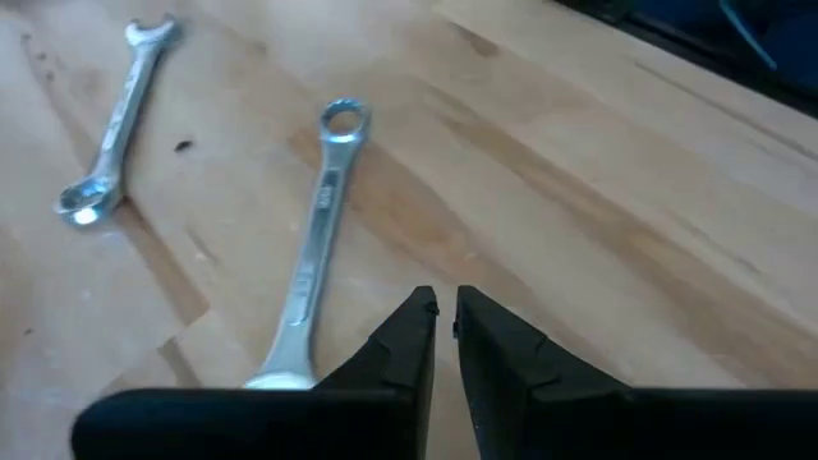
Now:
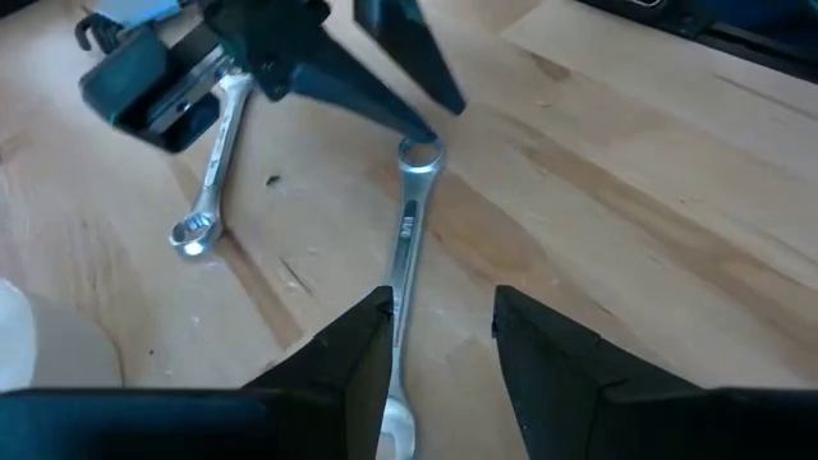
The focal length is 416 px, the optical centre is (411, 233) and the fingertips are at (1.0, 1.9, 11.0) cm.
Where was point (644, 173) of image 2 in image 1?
[563, 150]
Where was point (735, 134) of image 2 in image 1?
[649, 118]
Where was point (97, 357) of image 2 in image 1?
out of view
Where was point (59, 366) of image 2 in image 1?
out of view
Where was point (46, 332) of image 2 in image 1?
out of view
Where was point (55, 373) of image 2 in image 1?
out of view
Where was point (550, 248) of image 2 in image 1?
[469, 221]
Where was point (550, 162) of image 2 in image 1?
[474, 137]
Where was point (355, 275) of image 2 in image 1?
[267, 246]
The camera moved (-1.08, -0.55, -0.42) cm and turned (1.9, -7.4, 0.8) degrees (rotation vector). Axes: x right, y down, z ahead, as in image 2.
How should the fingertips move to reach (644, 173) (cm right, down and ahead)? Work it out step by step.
Match in image 1: (563, 150)
Lens distortion: small, but there's too little parallax to triangulate reliably
Depth by eye ≈ 16.8 cm
Right of the camera = (x − centre x) × depth ÷ focal length = (644 − 411) × 16.8 ÷ 416 = 9.4 cm
Down from the camera = (y − centre y) × depth ÷ focal length = (173 − 233) × 16.8 ÷ 416 = -2.4 cm
Offset = (right, down, depth) − fingertips = (9.4, -2.4, 16.8) − (1.0, 1.9, 11.0) = (8.4, -4.3, 5.8) cm
Would the fingertips close on that exact spot? no
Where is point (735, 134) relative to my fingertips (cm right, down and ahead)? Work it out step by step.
Match in image 1: (649, 118)
Lens distortion: small, but there's too little parallax to triangulate reliably
Depth by eye ≈ 17.0 cm
Right of the camera ≈ 13.4 cm
Down from the camera ≈ -4.1 cm
Offset = (right, down, depth) − fingertips = (13.4, -4.1, 17.0) − (1.0, 1.9, 11.0) = (12.4, -6.0, 6.0) cm
Would the fingertips close on that exact spot? no
